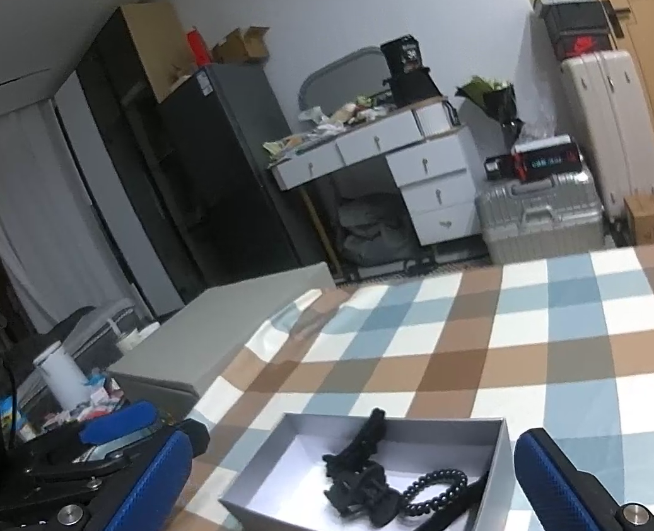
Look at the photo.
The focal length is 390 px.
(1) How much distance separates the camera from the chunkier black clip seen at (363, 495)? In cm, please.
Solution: 22.9 centimeters.
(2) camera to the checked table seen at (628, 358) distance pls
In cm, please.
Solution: 25.5 centimeters.
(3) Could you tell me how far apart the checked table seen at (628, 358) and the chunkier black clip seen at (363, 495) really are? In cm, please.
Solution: 25.2 centimeters.
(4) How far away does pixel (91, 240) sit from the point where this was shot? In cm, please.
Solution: 300.7 centimeters.
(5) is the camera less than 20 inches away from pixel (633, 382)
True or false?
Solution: True.
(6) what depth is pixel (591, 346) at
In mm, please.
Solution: 293 millimeters.
